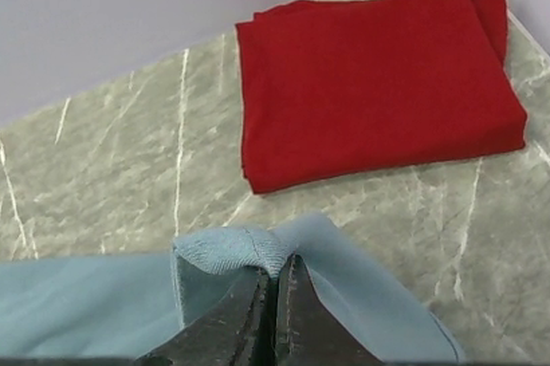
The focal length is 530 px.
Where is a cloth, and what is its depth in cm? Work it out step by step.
Pixel: (391, 81)
Edges: (245, 102), (503, 58)
Size in the image = √((503 - 245)² + (102 - 58)²) = 262 px
Actual size ≈ 24.2 cm
Depth = focal length × actual size / size in the image = 530 × 24.2 / 262 = 49.0 cm
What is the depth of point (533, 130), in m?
0.466
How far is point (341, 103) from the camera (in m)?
0.493
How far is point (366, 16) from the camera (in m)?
0.545
